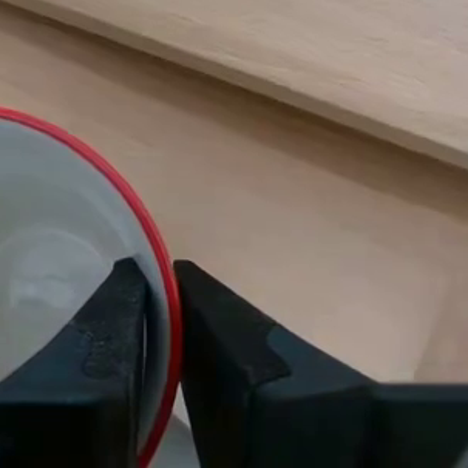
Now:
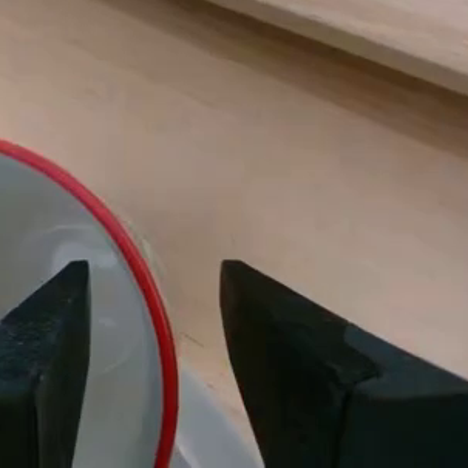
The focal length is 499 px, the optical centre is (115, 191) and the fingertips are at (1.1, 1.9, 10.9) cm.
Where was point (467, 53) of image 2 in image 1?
[346, 91]
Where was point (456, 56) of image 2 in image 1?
[338, 94]
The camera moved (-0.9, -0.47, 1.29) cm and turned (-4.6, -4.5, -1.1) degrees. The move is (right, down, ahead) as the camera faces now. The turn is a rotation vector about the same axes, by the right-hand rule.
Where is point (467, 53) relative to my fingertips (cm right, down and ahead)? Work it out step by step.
Same point in image 1: (346, 91)
Lens distortion: small
Without the rotation = (346, 91) rotated by (4.6, 4.5, 1.1) degrees = (403, 49)
Parallax in x = 403 - 467 = -64 px
Pixels from centre = 403 - 115 = 288 px
Depth = (focal length * move right - pixels from centre * move ahead) / parallax = (499 * (-0.9) - 288 * 1.29) / (-64) = (-449.1 - 371.52) / (-64) = -820.62 / (-64) = 12.8 cm
Right of the camera = (x - centre x) * depth / focal length = (467 - 115) * 12.8 / 499 = 9.0 cm
Down from the camera = (y - centre y) * depth / focal length = (53 - 191) * 12.8 / 499 = -3.5 cm
Offset = (right, down, depth) - fingertips = (9.0, -3.5, 12.8) - (1.1, 1.9, 10.9) = (7.9, -5.4, 1.9) cm
Between the fingers? no
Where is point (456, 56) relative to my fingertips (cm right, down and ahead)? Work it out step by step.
Same point in image 1: (338, 94)
Lens distortion: small
Without the rotation = (338, 94) rotated by (4.6, 4.5, 1.1) degrees = (394, 52)
Parallax in x = 394 - 456 = -62 px
Pixels from centre = 394 - 115 = 279 px
Depth = (focal length * move right - pixels from centre * move ahead) / parallax = (499 * (-0.9) - 279 * 1.29) / (-62) = (-449.1 - 359.91) / (-62) = -809.01 / (-62) = 13.0 cm
Right of the camera = (x - centre x) * depth / focal length = (456 - 115) * 13.0 / 499 = 8.9 cm
Down from the camera = (y - centre y) * depth / focal length = (56 - 191) * 13.0 / 499 = -3.5 cm
Offset = (right, down, depth) - fingertips = (8.9, -3.5, 13.0) - (1.1, 1.9, 10.9) = (7.8, -5.4, 2.1) cm
Between the fingers? no
